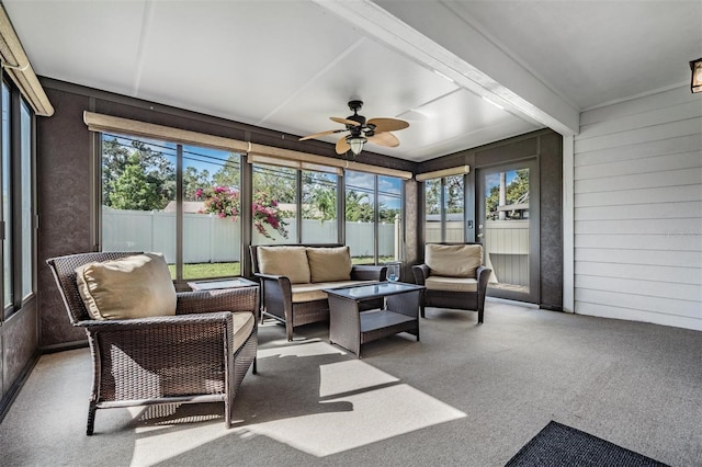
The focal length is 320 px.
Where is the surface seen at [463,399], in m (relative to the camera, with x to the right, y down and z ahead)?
(0.69, 1.03, 1.97)

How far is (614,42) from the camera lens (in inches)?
105

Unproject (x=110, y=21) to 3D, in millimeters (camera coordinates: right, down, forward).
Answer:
(-1675, -1476, 2225)

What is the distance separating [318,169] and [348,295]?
253 cm

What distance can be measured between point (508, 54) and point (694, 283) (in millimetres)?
3098

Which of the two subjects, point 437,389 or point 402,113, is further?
point 402,113

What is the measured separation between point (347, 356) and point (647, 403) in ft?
6.50

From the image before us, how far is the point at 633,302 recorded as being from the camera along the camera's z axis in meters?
3.77

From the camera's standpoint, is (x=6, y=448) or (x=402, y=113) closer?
(x=6, y=448)

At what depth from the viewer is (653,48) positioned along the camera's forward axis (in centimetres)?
277

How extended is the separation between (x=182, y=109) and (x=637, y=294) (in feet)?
18.7

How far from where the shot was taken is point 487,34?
2580mm

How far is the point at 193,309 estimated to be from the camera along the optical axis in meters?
2.21

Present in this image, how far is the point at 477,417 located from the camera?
1782 millimetres

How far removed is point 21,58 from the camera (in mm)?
2113

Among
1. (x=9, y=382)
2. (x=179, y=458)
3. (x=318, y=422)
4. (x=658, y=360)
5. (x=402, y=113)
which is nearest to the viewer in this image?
(x=179, y=458)

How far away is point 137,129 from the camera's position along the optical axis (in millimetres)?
3326

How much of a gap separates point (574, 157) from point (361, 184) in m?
3.06

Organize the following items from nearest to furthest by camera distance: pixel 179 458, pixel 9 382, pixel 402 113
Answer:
1. pixel 179 458
2. pixel 9 382
3. pixel 402 113

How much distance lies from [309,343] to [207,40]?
2709 mm

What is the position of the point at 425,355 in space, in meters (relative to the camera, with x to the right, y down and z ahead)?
(0.63, 1.04, 2.72)

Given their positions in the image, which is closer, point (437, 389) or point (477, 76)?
point (437, 389)

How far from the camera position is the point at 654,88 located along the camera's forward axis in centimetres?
351
